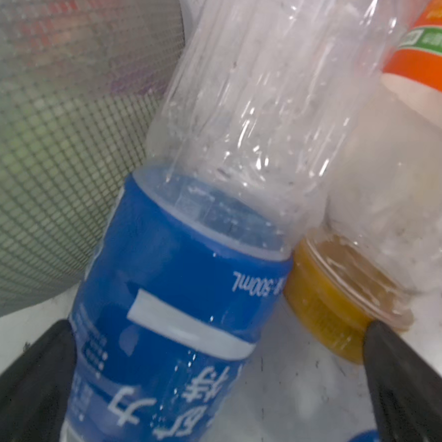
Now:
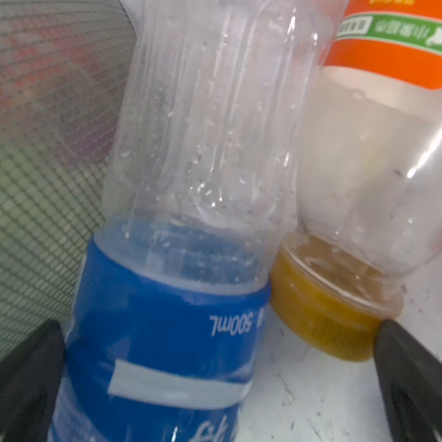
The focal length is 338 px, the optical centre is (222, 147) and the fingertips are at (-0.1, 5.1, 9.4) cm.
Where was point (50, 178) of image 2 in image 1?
[91, 120]
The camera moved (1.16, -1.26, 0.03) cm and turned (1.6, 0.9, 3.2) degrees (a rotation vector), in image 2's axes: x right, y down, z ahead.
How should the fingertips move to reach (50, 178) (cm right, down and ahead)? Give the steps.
Same point in image 1: (91, 120)
Lens distortion: small, but non-square pixels can throw off triangulation
Estimated depth ≈ 11.6 cm
Right of the camera = (x - centre x) · depth / focal length = (50 - 222) · 11.6 / 338 = -5.9 cm
Down from the camera = (y - centre y) · depth / focal length = (178 - 147) · 11.6 / 338 = 1.1 cm
From the fingertips = (right, down, depth) - fingertips = (-5.9, 1.1, 11.6) - (-0.1, 5.1, 9.4) = (-5.8, -4.0, 2.2) cm
Would closing now pinch that exact spot? no
